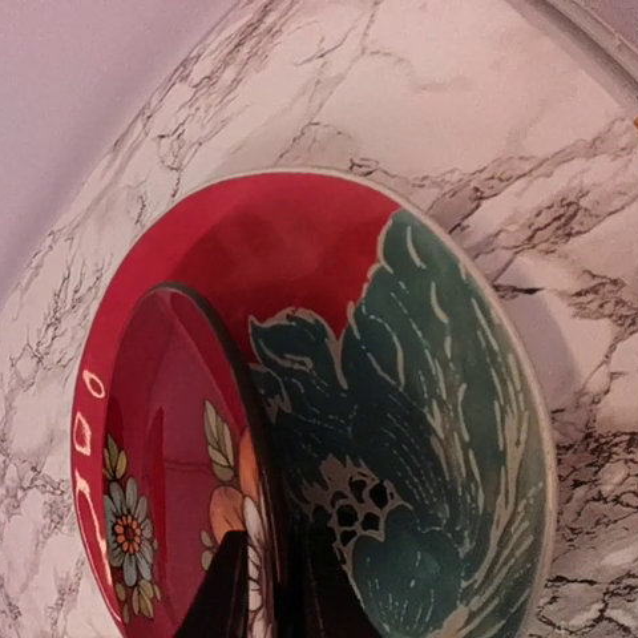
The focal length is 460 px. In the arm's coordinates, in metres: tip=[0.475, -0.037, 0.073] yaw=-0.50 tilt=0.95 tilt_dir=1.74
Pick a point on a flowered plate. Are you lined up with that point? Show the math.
Flowered plate: pixel (395, 382)
Where the gripper would land, going straight down: (359, 515)
Error right in the picture ≈ 0.014 m
Error up in the picture ≈ 0.039 m
Picture right, in the arm's axes = (cos(yaw), sin(yaw)) = (cos(-0.50), sin(-0.50)) = (0.878, -0.479)
Picture up, in the arm's axes = (-sin(yaw), cos(yaw)) = (0.479, 0.878)
Move = error right × picture right + error up × picture up = 0.014 × (0.878, -0.479) + 0.039 × (0.479, 0.878) = (0.031, 0.028) m
Target = tip + move = (0.475, -0.037) + (0.031, 0.028) = (0.506, -0.009) m
Length of the move = √(0.031² + 0.028²) = 0.042 m
Lined up (within 0.02 m)? 0.042 ≥ 0.02, so no
